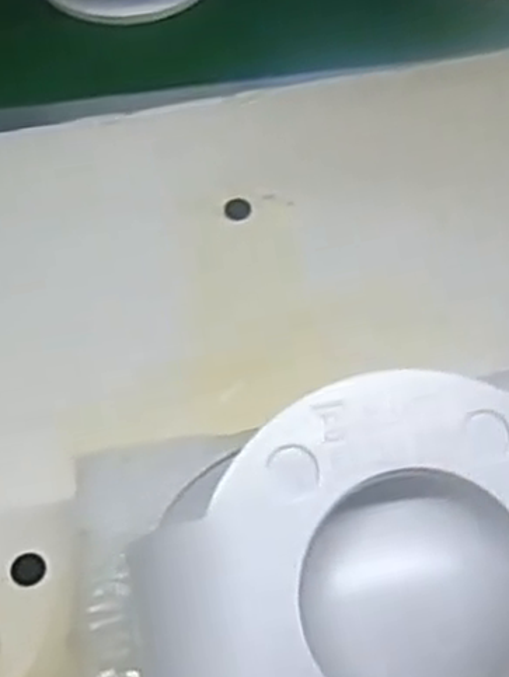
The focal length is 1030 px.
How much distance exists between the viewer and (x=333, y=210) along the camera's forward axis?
0.403 m

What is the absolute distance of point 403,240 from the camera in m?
0.395

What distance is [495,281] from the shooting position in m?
0.381

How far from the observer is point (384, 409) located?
203 mm

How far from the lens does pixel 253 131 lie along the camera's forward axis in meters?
0.421

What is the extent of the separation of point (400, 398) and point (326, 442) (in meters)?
0.018

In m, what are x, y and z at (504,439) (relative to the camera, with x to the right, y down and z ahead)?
(0.050, 0.020, 0.202)

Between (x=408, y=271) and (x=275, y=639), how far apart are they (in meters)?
0.219

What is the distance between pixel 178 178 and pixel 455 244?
111 millimetres

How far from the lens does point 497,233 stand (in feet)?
1.293

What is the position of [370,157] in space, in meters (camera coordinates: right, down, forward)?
(0.048, -0.075, 0.418)

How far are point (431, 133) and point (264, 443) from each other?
0.261 meters

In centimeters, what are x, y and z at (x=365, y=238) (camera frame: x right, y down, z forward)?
(4.3, -3.9, 39.7)

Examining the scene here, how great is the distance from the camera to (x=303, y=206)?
40.4 centimetres

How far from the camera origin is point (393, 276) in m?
0.385

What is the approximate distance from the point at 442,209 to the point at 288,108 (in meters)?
0.081

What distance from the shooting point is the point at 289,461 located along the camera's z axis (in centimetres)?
19.9
